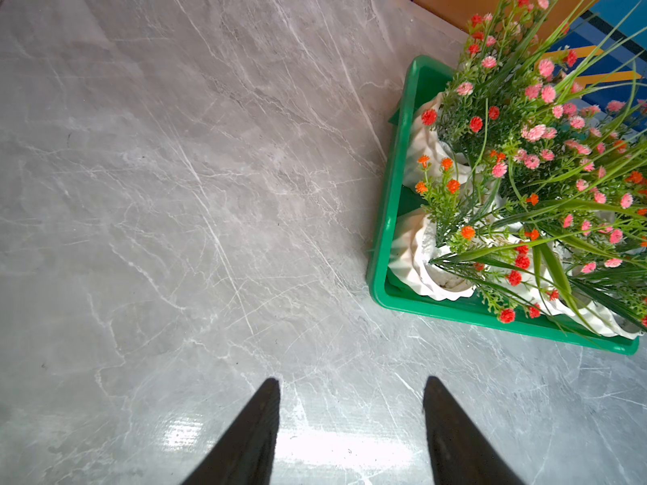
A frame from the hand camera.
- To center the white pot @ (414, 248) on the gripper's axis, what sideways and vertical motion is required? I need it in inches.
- Right: 2.1 inches, down: 1.2 inches.
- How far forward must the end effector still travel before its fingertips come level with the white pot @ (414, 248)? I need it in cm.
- About 15.2 centimetres.
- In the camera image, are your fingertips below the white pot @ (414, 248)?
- Yes.
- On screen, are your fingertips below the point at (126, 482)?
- No.
